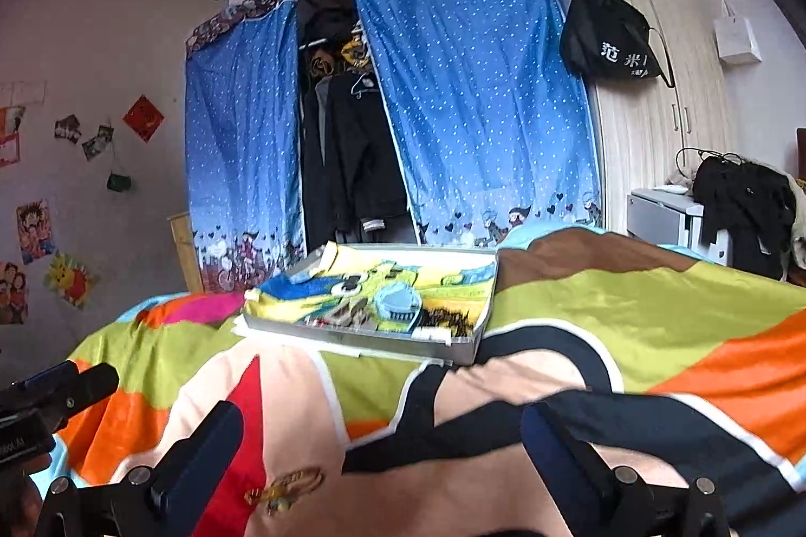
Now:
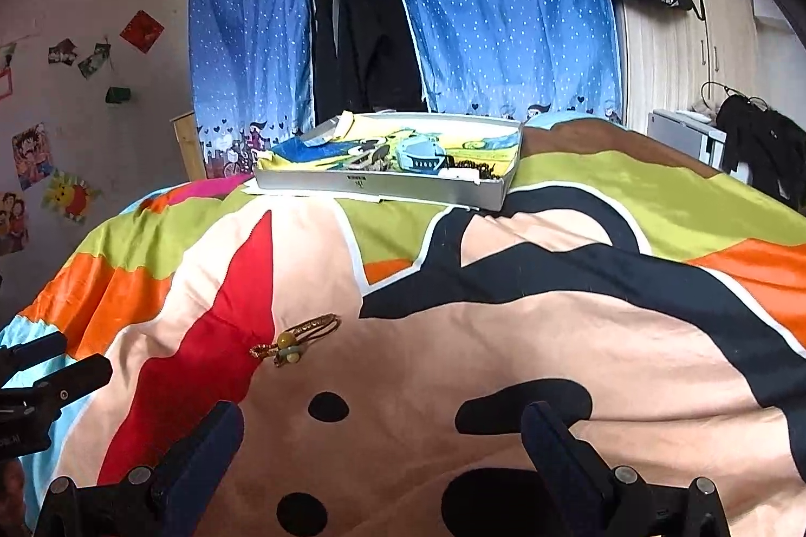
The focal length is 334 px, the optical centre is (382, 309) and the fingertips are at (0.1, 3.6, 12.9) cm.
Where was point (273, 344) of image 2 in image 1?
[265, 489]
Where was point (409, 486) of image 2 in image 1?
out of view
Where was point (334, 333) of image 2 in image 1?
[319, 487]
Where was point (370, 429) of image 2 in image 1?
out of view
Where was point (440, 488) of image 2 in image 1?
out of view
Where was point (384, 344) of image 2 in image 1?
[363, 497]
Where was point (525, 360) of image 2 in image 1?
[492, 512]
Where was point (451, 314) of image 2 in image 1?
[424, 470]
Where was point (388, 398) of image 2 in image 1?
out of view
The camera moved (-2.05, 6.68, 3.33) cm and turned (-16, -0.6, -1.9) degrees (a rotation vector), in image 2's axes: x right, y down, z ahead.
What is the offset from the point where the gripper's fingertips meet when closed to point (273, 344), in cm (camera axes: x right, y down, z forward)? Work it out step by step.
Match in image 1: (265, 489)
Lens distortion: too large to triangulate
Estimated depth ≈ 32.3 cm
Right of the camera ≈ -11.0 cm
Down from the camera ≈ 3.4 cm
Offset = (right, down, depth) - fingertips = (-11.0, 3.4, 32.3) - (0.1, 3.6, 12.9) = (-11.1, -0.2, 19.4) cm
Between the fingers? no
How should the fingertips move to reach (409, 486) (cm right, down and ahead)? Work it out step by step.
Match in image 1: out of view, so can't triangulate
Estimated depth ≈ 18.0 cm
Right of the camera ≈ 1.6 cm
Down from the camera ≈ 10.6 cm
Offset = (right, down, depth) - fingertips = (1.6, 10.6, 18.0) - (0.1, 3.6, 12.9) = (1.5, 7.0, 5.1) cm
Between the fingers? no
